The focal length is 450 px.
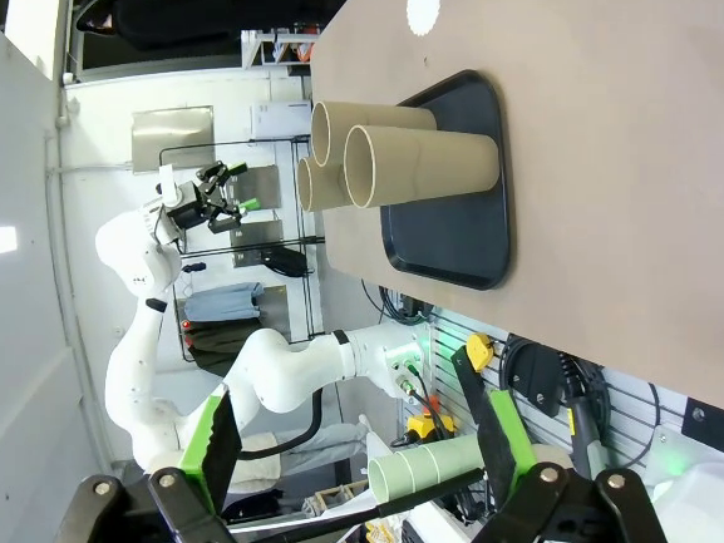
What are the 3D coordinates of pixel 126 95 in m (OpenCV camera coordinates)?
(-2.275, -1.717, 3.775)

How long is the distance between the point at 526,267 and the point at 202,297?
3.904m

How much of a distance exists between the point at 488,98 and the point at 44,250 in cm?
396.2

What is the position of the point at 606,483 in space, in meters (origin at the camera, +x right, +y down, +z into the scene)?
(0.060, 0.052, 0.092)

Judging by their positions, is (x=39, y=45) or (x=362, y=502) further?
(x=39, y=45)

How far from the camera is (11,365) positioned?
231.2 cm

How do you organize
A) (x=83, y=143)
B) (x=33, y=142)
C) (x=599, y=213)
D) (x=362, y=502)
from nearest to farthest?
(x=599, y=213) → (x=362, y=502) → (x=33, y=142) → (x=83, y=143)

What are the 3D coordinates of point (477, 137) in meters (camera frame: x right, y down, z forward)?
(0.130, -0.150, 0.484)

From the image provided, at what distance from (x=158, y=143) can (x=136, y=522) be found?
442.9 cm

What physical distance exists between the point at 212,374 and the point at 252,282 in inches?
37.58

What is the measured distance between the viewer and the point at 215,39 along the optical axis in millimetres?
2353

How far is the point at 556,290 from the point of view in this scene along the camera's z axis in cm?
43.0

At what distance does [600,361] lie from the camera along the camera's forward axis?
1.243 feet

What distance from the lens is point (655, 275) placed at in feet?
1.033

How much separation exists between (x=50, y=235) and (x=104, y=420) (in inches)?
76.13

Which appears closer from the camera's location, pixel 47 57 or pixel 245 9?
pixel 245 9

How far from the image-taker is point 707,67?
9.22 inches

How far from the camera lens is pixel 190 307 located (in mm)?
3962

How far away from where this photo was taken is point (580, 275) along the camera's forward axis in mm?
396

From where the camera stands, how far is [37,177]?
308.6 cm

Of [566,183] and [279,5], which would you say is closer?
[566,183]

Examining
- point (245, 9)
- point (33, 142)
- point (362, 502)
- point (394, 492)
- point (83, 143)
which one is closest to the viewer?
point (394, 492)

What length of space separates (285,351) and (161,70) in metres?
4.058
